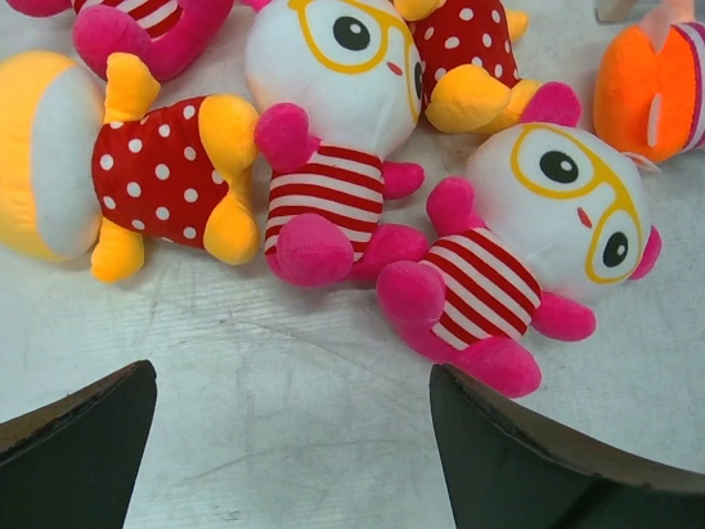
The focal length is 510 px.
1. Which arrow key, left or right, moves a cursor on this image from the polka-dot doll at x=475, y=93 toward the shelved pink doll at x=166, y=32?
left
2. If this photo were mirrored by mistake, on which side of the shelved pink doll at x=166, y=32 would the polka-dot doll at x=475, y=93 appear, right or left?
left
